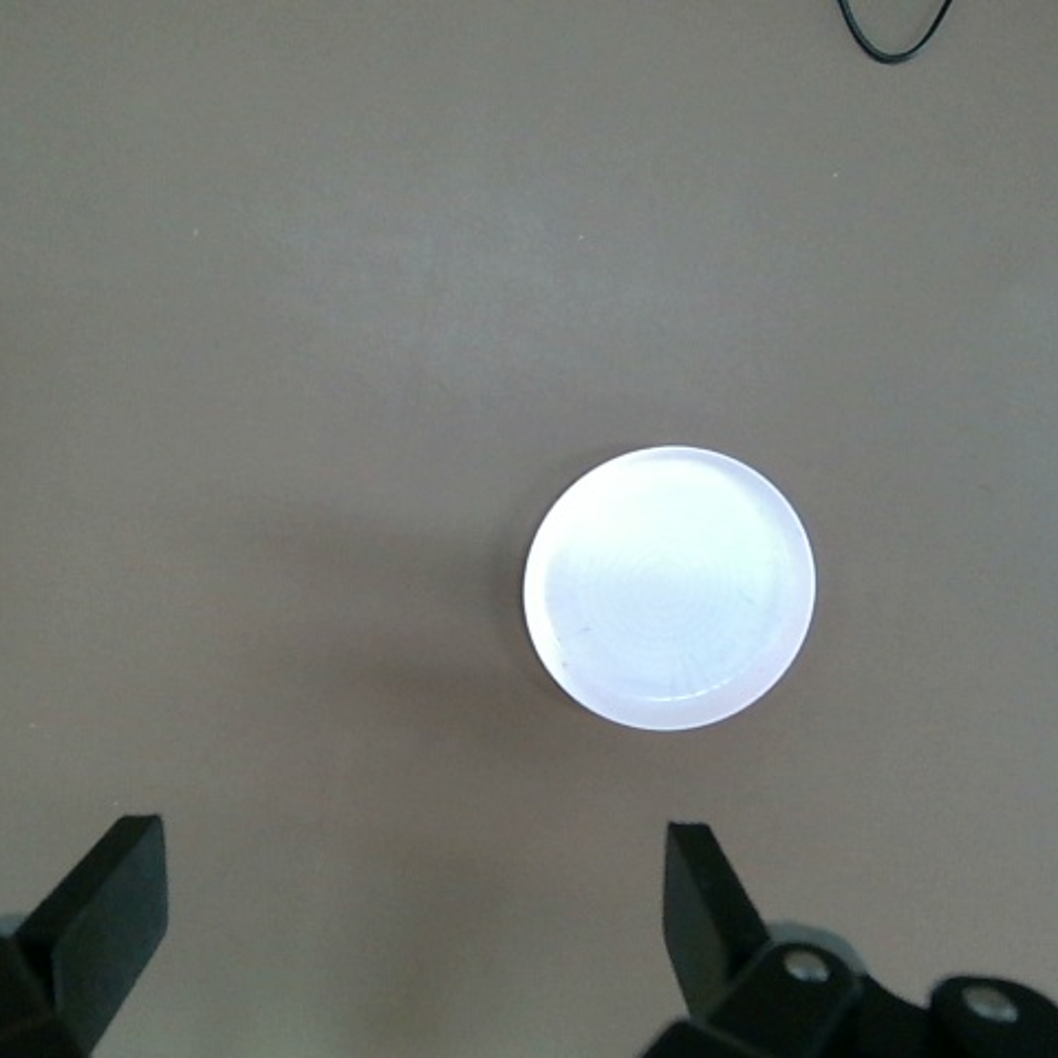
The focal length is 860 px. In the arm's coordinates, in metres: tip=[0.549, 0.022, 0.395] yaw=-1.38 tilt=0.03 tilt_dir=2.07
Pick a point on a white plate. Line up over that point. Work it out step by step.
White plate: at (671, 587)
Where the gripper would land: (474, 547)
Gap right in the image ≈ 0.127 m
Gap up in the image ≈ -0.027 m
Image right, in the arm's axes = (cos(yaw), sin(yaw)) = (cos(-1.38), sin(-1.38)) = (0.190, -0.982)
Image up, in the arm's axes = (-sin(yaw), cos(yaw)) = (0.982, 0.190)
Move = gap right · image right + gap up · image up = 0.127 · (0.190, -0.982) + (-0.027) · (0.982, 0.190) = (-0.002, -0.130) m
New position = tip + move = (0.549, 0.022) + (-0.002, -0.130) = (0.547, -0.108) m
Distance to move = √((-0.002)² + (-0.130)²) = 0.130 m
Lined up before the move (within 0.02 m)? 0.130 ≥ 0.02, so no
